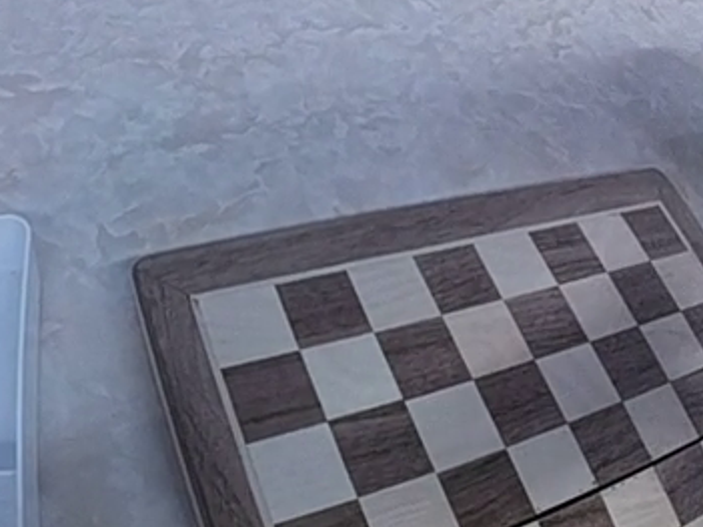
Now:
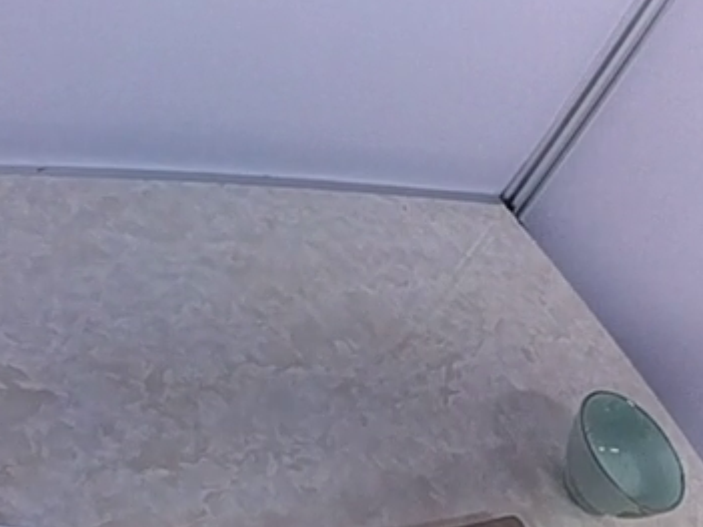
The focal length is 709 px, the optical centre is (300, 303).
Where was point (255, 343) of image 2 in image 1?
[312, 9]
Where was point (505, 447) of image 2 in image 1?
[636, 104]
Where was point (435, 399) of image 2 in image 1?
[542, 54]
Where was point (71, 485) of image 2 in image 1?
[89, 177]
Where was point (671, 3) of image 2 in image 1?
out of view
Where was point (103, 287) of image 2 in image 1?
out of view
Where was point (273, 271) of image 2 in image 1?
out of view
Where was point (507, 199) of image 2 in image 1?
out of view
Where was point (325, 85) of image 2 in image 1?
out of view
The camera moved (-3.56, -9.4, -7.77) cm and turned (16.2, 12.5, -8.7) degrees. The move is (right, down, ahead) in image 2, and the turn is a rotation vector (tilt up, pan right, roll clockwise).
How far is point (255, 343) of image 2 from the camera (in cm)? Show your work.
Same point in image 1: (312, 9)
Lens distortion: too large to triangulate
Depth by eye ≈ 52.5 cm
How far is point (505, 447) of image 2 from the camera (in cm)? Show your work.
Same point in image 1: (636, 104)
Lens distortion: too large to triangulate
Depth by eye ≈ 56.0 cm
